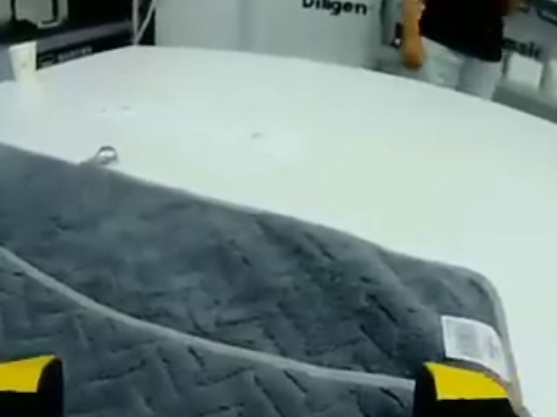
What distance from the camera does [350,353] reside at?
17.3 cm

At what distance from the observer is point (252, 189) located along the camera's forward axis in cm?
31.0

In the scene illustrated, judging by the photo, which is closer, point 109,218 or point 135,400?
point 135,400

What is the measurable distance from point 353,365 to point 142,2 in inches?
112.77

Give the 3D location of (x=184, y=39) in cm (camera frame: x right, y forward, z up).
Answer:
(-67.5, 249.5, 127.2)

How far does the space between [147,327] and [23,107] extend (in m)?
0.527

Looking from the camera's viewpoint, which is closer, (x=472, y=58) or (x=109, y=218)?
(x=109, y=218)

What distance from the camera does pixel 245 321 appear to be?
7.32 inches

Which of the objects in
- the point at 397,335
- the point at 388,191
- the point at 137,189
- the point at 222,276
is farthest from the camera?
the point at 388,191

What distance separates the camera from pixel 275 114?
1.620 feet

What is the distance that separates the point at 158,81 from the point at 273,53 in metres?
2.120

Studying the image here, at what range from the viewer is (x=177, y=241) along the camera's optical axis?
0.237 meters

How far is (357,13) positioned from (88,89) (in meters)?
2.200

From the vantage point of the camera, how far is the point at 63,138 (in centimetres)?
38.1

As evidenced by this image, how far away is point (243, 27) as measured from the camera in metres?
2.423

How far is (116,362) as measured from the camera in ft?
0.496

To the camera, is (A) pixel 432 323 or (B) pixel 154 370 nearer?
(B) pixel 154 370

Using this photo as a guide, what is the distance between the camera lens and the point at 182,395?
14.4cm

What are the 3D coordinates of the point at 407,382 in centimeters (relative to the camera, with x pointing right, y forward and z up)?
(6.5, 15.7, -8.3)

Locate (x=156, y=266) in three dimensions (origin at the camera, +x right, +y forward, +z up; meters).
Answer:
(-0.073, 0.214, -0.036)

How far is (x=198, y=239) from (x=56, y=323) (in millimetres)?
108

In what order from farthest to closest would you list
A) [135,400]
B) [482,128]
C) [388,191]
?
[482,128] → [388,191] → [135,400]

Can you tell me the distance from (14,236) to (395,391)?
0.261m
